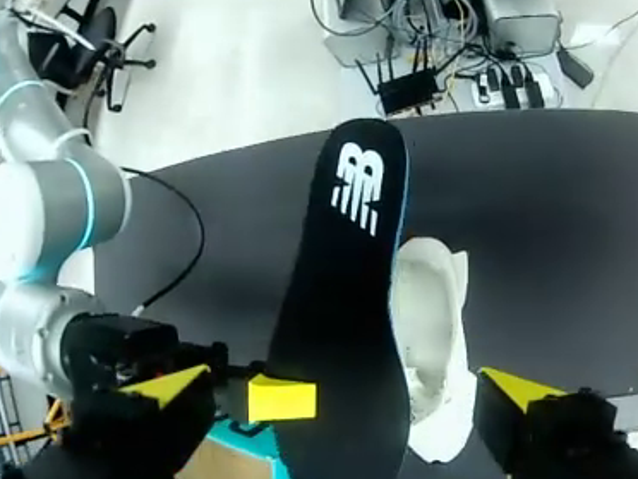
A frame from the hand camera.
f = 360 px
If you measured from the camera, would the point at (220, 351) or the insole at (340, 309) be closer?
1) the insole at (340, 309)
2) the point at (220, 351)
1) the insole at (340, 309)

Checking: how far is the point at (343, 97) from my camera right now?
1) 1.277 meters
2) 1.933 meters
1) 1.277 meters

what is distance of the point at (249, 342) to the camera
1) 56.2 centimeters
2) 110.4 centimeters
1) 56.2 centimeters

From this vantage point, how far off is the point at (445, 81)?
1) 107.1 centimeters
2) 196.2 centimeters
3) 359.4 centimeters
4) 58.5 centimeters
1) 107.1 centimeters

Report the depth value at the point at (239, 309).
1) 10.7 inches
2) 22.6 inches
2) 22.6 inches

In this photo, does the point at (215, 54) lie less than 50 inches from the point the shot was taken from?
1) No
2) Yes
1) No

